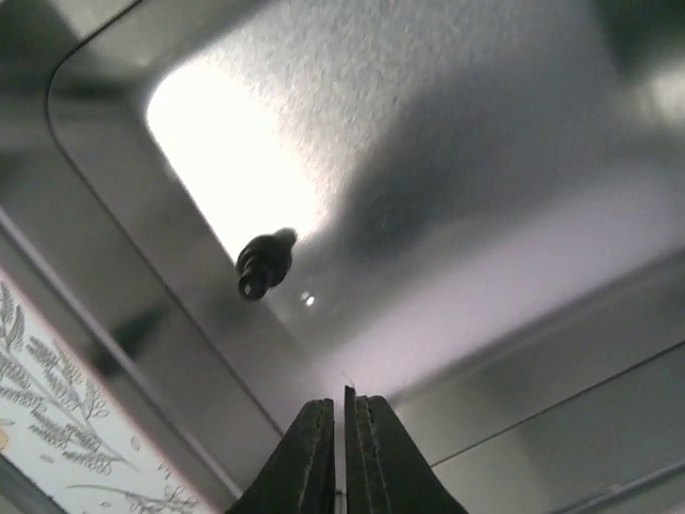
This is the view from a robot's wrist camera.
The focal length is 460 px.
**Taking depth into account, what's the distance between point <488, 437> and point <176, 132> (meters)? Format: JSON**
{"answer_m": 0.153}

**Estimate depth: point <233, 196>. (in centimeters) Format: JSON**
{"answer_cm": 14.5}

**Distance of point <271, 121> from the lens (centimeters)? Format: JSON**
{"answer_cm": 13.9}

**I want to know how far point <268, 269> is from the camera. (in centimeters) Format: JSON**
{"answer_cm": 13.8}

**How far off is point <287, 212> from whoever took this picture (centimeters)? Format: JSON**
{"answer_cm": 14.7}

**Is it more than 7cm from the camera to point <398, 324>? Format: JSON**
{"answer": true}

